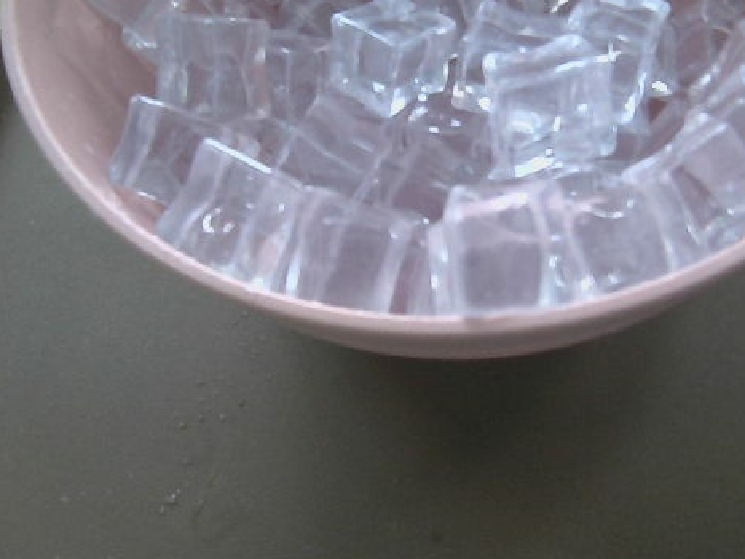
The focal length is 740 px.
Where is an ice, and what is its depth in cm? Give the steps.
Position in the image: (391, 47)
Edges: (333, 27), (445, 81)
Apparent size = sqrt((445 - 333)**2 + (81 - 27)**2) = 124 px
Real size ~ 3.3 cm
Depth = focal length * real size / apparent size = 740 * 3.3 / 124 = 19.7 cm
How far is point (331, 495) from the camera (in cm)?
20.9
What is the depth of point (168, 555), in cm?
20.7
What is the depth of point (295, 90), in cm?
20.7
